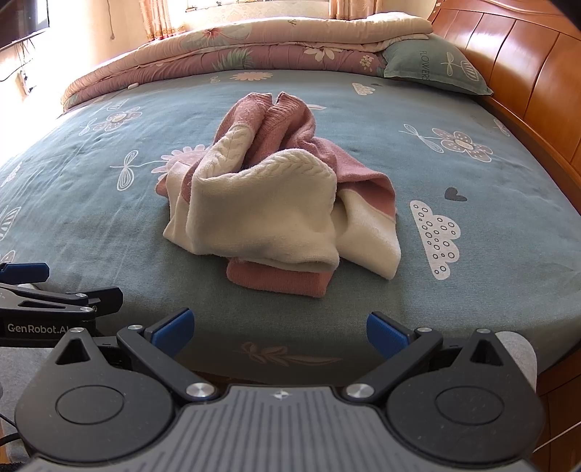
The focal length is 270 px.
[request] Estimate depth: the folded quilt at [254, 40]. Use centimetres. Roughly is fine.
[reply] 85 cm
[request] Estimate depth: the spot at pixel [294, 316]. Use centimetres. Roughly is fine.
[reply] 26 cm
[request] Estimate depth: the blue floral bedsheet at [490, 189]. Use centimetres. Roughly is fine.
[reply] 38 cm
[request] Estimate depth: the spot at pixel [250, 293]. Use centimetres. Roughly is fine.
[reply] 27 cm
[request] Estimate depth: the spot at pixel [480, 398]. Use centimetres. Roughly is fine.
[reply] 4 cm
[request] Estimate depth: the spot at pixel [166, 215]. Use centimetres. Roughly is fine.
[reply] 35 cm
